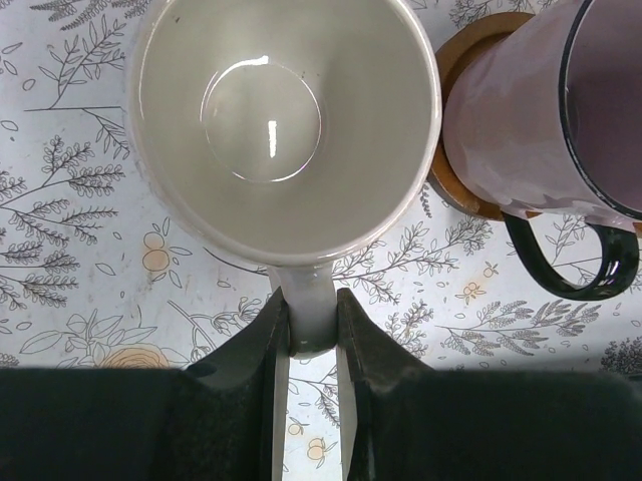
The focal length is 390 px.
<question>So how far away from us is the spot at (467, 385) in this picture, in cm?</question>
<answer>It's roughly 3 centimeters from the lens.</answer>
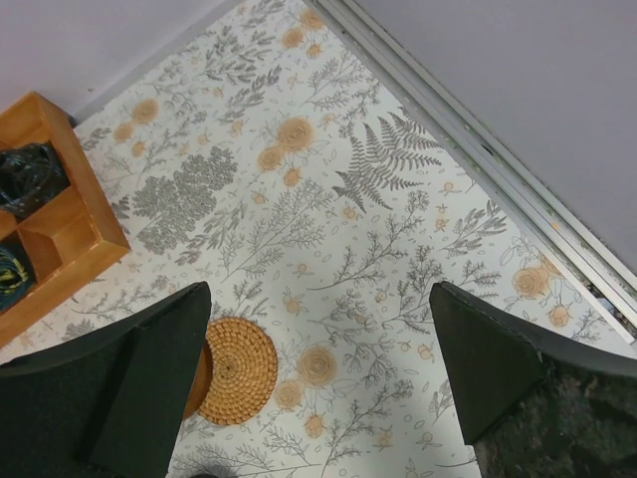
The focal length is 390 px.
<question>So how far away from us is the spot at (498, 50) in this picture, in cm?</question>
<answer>It's roughly 34 centimeters from the lens.</answer>
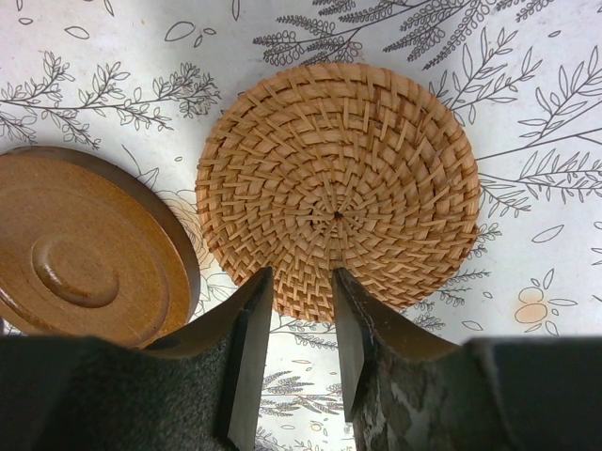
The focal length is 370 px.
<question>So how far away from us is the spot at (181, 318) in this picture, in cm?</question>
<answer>It's roughly 17 centimeters from the lens.</answer>
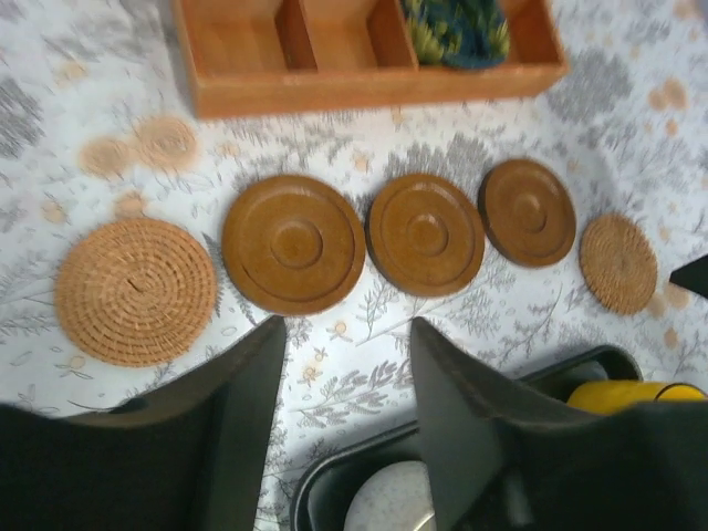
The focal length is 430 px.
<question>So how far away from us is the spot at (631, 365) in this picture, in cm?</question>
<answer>It's roughly 40 centimeters from the lens.</answer>
